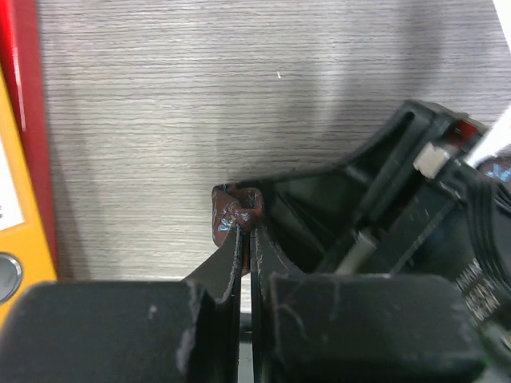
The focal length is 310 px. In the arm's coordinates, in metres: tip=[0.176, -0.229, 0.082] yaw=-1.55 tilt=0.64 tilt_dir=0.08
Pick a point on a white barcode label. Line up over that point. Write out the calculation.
White barcode label: at (11, 215)
Going straight down, the gripper lands at: (254, 195)
Gap right in the picture ≈ -0.135 m
Gap up in the picture ≈ -0.002 m
Picture right, in the arm's axes = (cos(yaw), sin(yaw)) = (cos(-1.55), sin(-1.55)) = (0.021, -1.000)
Picture up, in the arm's axes = (-sin(yaw), cos(yaw)) = (1.000, 0.021)
Move = gap right * picture right + gap up * picture up = -0.135 * (0.021, -1.000) + (-0.002) * (1.000, 0.021) = (-0.005, 0.135) m
Goal = tip + move = (0.176, -0.229) + (-0.005, 0.135) = (0.171, -0.094) m
Length of the move = sqrt((-0.005)^2 + 0.135^2) = 0.135 m
Lined up to begin with (within 0.02 m)? 0.135 >= 0.02, so no
